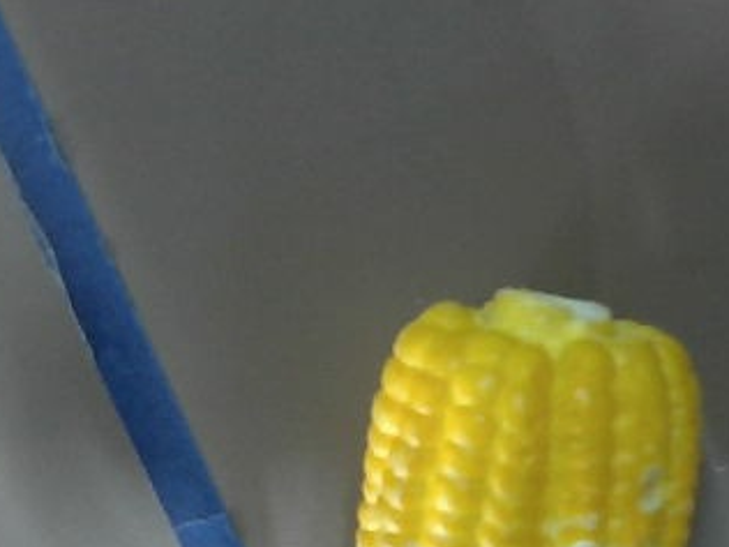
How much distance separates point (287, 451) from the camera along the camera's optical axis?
0.193 metres

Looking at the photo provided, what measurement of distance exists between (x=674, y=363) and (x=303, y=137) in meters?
0.073

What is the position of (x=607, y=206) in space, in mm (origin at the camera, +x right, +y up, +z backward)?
(43, 12, -186)

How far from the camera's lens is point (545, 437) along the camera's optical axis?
0.146 meters

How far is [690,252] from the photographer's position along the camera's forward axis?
18.7 centimetres

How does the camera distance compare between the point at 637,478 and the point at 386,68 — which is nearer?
the point at 637,478

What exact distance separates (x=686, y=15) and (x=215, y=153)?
8.4 centimetres

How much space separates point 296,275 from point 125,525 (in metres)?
0.054

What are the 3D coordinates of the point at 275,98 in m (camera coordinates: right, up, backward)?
(-0.015, 0.029, -0.183)

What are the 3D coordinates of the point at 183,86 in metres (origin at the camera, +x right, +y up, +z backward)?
(-0.030, 0.031, -0.183)

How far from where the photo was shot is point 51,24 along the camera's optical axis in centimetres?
18.2

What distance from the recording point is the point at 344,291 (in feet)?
0.619

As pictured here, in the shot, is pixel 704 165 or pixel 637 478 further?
pixel 704 165

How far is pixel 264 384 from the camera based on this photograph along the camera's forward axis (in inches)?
7.52

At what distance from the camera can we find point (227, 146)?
0.606 ft

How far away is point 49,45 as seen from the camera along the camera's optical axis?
0.182 metres

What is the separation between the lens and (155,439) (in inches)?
7.57

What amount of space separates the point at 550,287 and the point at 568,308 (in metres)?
0.028

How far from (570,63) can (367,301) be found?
5.4cm

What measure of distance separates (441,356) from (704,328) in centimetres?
6.2

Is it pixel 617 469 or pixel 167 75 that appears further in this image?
pixel 167 75
